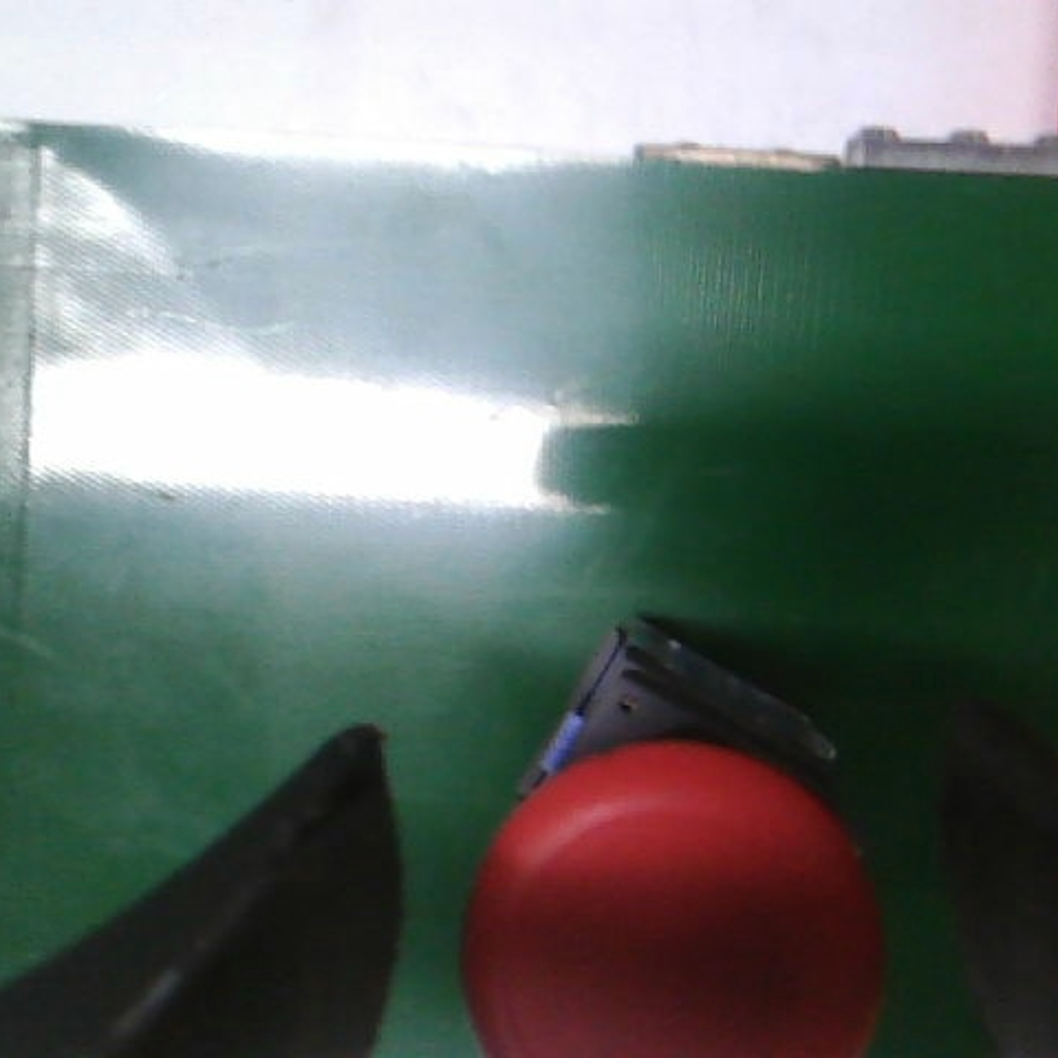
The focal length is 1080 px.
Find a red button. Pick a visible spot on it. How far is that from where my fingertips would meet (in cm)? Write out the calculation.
Where the fingertips would meet: at (684, 801), depth ≈ 11.7 cm
Red button: at (677, 926), depth ≈ 10.2 cm
Ahead = object depth - fingertip depth = 10.2 - 11.7 = -1.5 cm
Right of the fingertips ≈ -0.1 cm
Down from the fingertips ≈ 0.8 cm
Total distance = √(ahead² + right² + down²) = √((-1.5)² + (-0.1)² + 0.8²) = 1.7 cm
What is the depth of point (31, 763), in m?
0.172
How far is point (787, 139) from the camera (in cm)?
23.8
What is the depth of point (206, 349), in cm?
17.1
